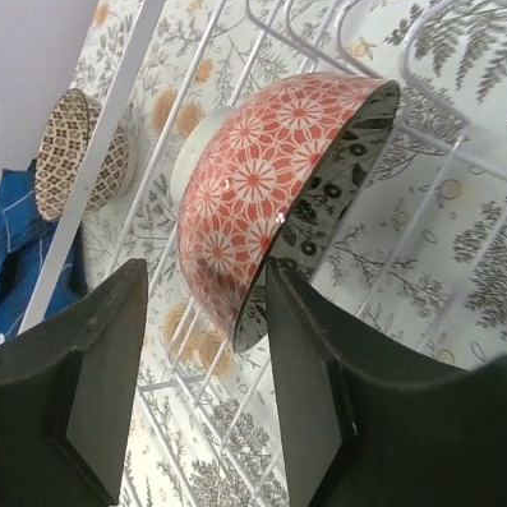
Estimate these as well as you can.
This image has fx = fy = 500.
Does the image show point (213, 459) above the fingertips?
nope
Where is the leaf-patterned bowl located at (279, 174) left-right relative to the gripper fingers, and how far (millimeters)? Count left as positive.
-21
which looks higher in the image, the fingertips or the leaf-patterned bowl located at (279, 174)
the leaf-patterned bowl located at (279, 174)
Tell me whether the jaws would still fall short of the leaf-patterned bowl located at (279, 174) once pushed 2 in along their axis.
nope
